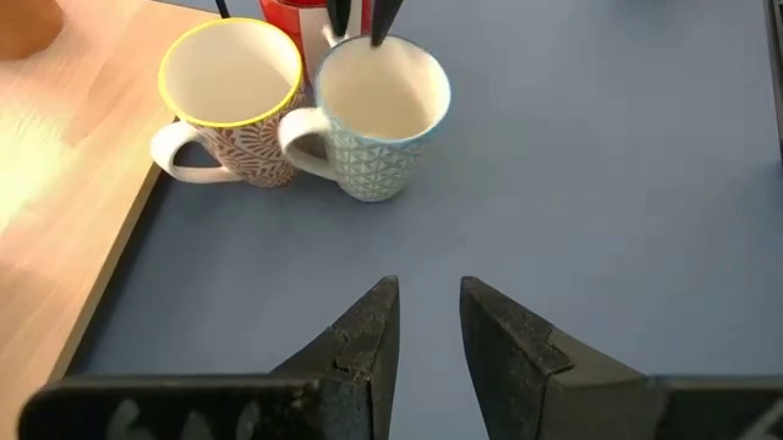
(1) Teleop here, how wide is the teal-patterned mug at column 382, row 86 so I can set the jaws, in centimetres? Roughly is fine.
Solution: 8 cm or so.
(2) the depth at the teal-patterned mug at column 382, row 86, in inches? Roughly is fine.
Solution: Roughly 11 in.
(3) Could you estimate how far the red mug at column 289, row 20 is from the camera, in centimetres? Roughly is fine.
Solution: Looks like 28 cm.
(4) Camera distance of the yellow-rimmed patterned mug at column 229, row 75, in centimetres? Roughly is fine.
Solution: Its depth is about 27 cm.
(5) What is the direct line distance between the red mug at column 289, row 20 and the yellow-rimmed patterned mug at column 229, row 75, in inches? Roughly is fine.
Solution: Roughly 2 in in a straight line.
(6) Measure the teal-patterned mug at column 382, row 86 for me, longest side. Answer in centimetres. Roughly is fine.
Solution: It comes to about 11 cm.
